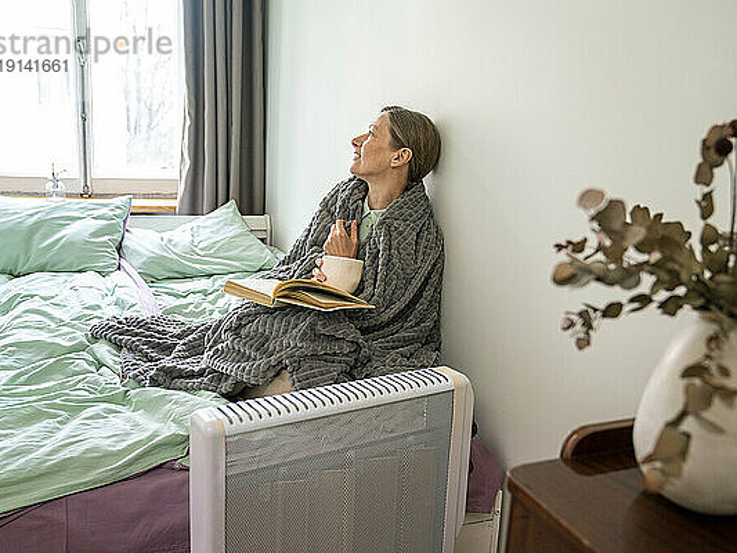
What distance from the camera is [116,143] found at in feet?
12.6

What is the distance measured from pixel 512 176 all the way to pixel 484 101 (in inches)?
8.3

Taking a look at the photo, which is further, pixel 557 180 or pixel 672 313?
pixel 557 180

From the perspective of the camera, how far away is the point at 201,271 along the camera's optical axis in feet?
9.69

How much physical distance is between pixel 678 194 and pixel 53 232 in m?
2.44

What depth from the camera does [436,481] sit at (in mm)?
1394

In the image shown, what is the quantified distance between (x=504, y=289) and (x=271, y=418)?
26.7 inches

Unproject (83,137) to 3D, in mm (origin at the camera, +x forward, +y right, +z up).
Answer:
(3774, -1416, 691)

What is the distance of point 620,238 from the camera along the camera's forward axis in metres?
0.67

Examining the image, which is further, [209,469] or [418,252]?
[418,252]

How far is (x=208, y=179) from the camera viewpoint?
3.56m

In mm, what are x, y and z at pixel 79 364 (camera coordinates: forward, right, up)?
(1873, -713, -217)

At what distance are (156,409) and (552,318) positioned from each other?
864mm

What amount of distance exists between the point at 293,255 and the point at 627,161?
105 cm

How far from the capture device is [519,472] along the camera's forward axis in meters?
0.80

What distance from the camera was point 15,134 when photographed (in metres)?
3.79

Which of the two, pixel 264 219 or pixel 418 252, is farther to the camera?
pixel 264 219

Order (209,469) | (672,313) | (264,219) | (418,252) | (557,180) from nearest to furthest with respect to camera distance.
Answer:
(672,313), (209,469), (557,180), (418,252), (264,219)

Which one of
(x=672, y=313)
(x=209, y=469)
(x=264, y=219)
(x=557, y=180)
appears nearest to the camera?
(x=672, y=313)

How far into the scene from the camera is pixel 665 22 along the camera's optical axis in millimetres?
1171

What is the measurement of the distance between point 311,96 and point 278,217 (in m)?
0.72

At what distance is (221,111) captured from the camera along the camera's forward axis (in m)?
3.54

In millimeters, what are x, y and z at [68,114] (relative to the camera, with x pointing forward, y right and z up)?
(3807, -1505, 815)
